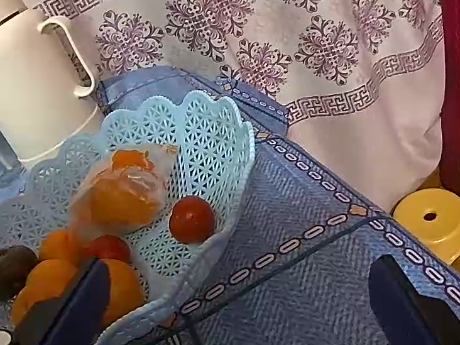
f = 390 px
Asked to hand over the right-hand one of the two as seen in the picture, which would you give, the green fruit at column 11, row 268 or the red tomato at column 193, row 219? the red tomato
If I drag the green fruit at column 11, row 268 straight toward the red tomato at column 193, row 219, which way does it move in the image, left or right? right
